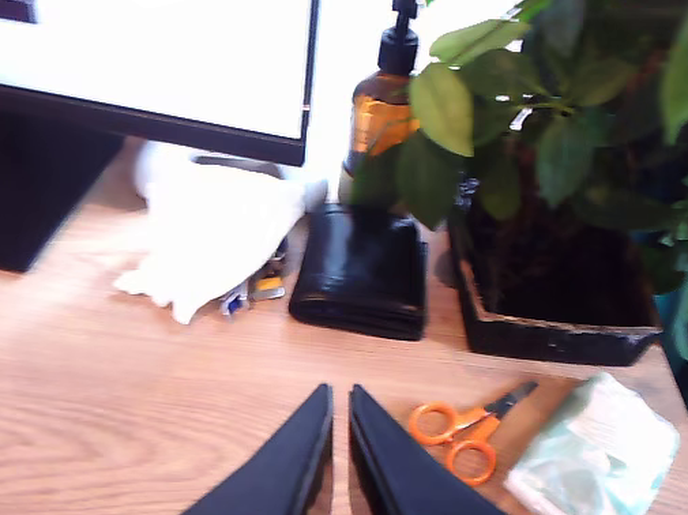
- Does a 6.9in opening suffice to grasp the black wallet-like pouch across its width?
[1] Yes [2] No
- 1
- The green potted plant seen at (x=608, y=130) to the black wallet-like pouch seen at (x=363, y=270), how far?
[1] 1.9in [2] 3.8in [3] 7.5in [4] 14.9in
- 3
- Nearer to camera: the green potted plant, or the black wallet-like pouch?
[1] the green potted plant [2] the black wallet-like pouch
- 1
